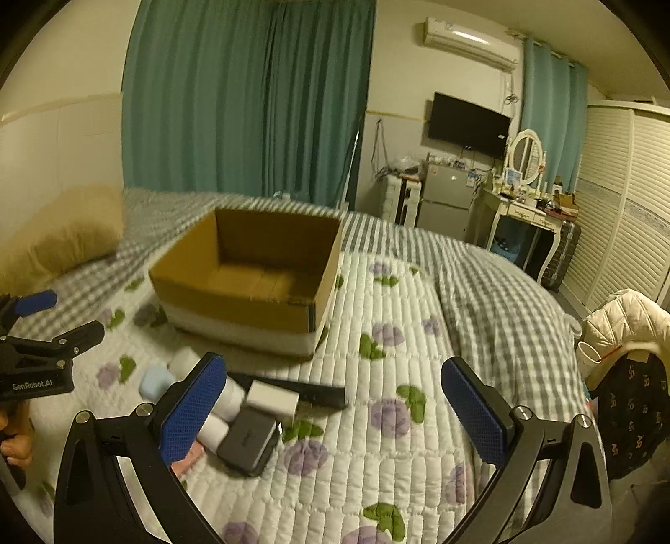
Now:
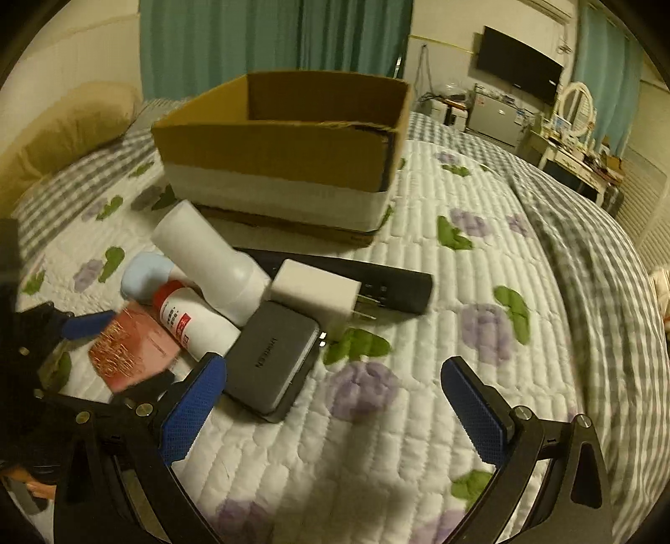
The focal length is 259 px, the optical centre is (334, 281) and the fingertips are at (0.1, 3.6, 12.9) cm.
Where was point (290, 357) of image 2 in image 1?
[260, 440]
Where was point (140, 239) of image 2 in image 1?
[145, 351]
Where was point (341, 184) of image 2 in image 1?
[284, 330]
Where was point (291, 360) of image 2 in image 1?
[261, 442]
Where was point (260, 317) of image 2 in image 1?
[241, 418]
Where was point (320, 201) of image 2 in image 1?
[272, 339]
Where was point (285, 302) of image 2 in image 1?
[255, 408]
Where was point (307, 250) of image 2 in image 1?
[268, 367]
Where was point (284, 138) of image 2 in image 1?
[244, 305]
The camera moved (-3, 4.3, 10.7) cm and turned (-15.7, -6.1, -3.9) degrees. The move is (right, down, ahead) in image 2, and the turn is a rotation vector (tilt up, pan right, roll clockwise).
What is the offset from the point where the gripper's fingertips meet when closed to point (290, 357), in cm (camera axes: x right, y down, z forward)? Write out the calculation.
Same point in image 1: (260, 440)
Lens distortion: too large to triangulate
Depth by eye ≈ 13.5 cm
Right of the camera ≈ -2.4 cm
Down from the camera ≈ 4.1 cm
From the fingertips = (right, down, depth) - fingertips = (-2.4, 4.1, 13.5) - (0.1, 3.6, 12.9) = (-2.5, 0.5, 0.6) cm
Between the fingers? maybe
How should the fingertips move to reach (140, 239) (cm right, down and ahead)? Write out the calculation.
Same point in image 1: (145, 351)
Lens distortion: too large to triangulate
Depth by eye ≈ 20.9 cm
Right of the camera ≈ -20.0 cm
Down from the camera ≈ -4.2 cm
From the fingertips = (right, down, depth) - fingertips = (-20.0, -4.2, 20.9) - (0.1, 3.6, 12.9) = (-20.1, -7.8, 8.0) cm
Between the fingers? no
